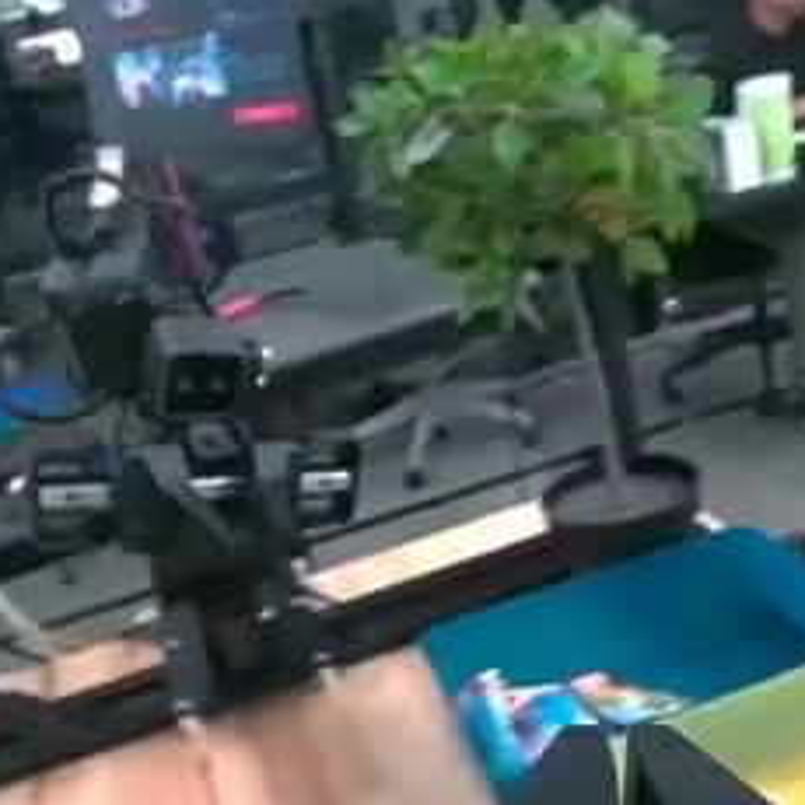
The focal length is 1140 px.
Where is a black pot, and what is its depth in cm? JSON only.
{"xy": [607, 523], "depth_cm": 79.2}
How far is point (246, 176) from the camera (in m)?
1.249
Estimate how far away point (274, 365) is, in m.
1.217
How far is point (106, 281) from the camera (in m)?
0.620
